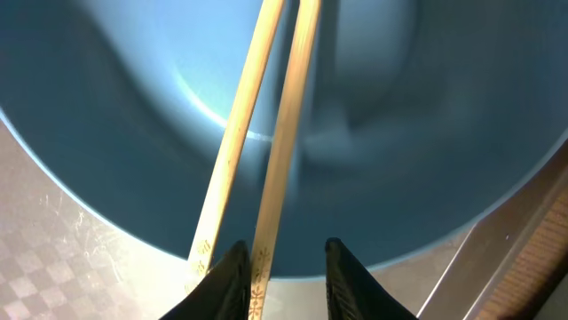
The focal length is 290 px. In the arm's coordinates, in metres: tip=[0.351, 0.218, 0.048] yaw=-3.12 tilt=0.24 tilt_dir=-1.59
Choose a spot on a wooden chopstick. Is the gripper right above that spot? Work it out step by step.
Wooden chopstick: at (219, 179)
Where the gripper would land: (280, 238)
Gap right in the picture ≈ -0.019 m
Gap up in the picture ≈ 0.027 m
Picture right, in the arm's axes = (cos(yaw), sin(yaw)) = (cos(-3.12), sin(-3.12)) = (-1.000, -0.022)
Picture up, in the arm's axes = (-sin(yaw), cos(yaw)) = (0.022, -1.000)
Move = gap right × picture right + gap up × picture up = -0.019 × (-1.000, -0.022) + 0.027 × (0.022, -1.000) = (0.020, -0.027) m
New position = tip + move = (0.351, 0.218) + (0.020, -0.027) = (0.371, 0.191) m
Distance to move = √(0.020² + (-0.027)²) = 0.034 m
Lined up (within 0.02 m)? 0.034 ≥ 0.02, so no
